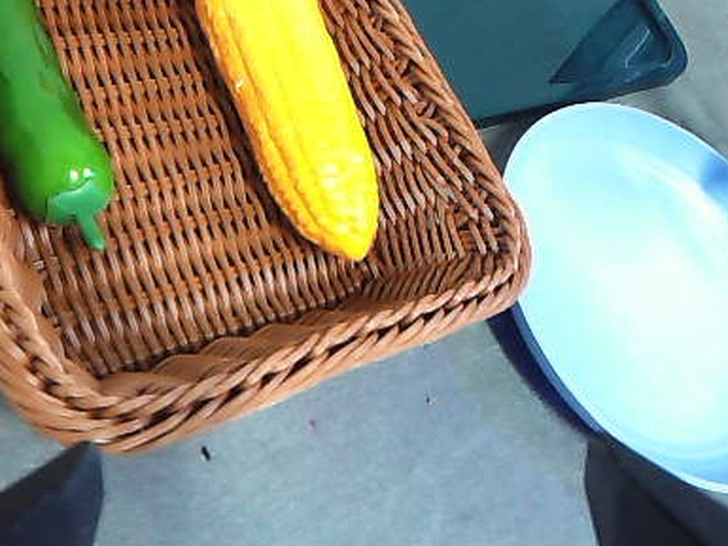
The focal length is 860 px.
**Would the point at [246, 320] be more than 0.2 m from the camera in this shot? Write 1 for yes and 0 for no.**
1

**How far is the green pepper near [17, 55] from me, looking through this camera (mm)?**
about 288 mm

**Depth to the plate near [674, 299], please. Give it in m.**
about 0.442 m

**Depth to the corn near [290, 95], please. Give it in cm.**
about 31.9 cm

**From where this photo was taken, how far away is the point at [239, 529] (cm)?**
about 29.4 cm

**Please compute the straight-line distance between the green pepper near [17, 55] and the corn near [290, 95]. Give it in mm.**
about 95 mm

